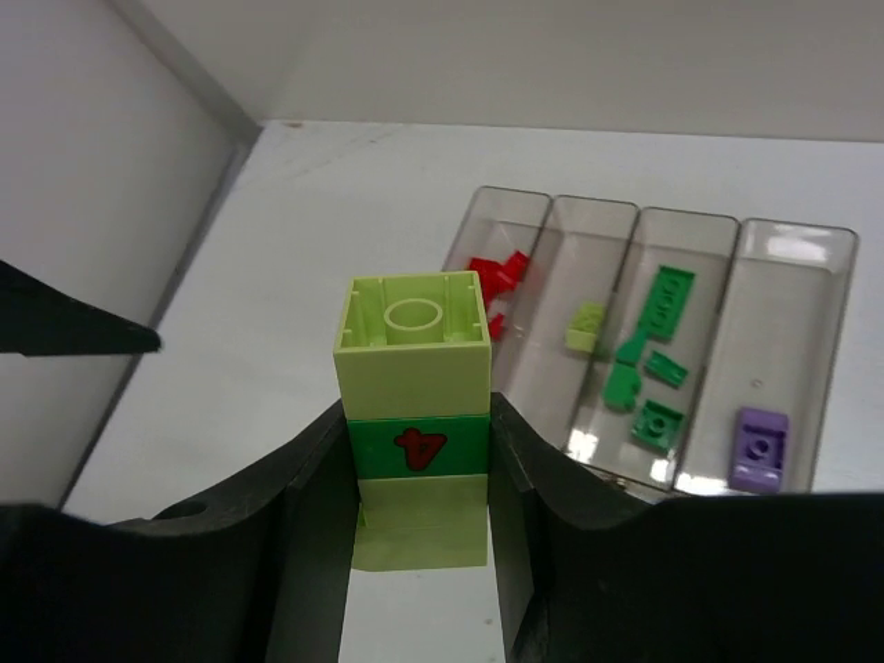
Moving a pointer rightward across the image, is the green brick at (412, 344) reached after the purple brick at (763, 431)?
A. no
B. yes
A
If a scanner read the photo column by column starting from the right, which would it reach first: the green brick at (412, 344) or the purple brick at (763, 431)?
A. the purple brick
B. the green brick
A
